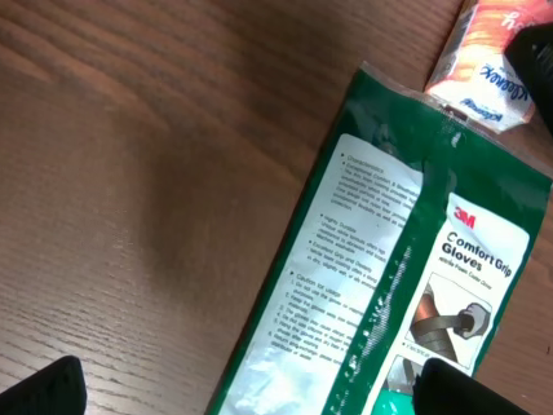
Relative to my gripper, is the package at (417,219) on the left or the right?
Options: left | right
-> right
How far should I advance the hand so its fingertips are level with the package at (417,219)?
Options: 22.4 cm | 13.8 cm | 36.5 cm
-> 13.8 cm
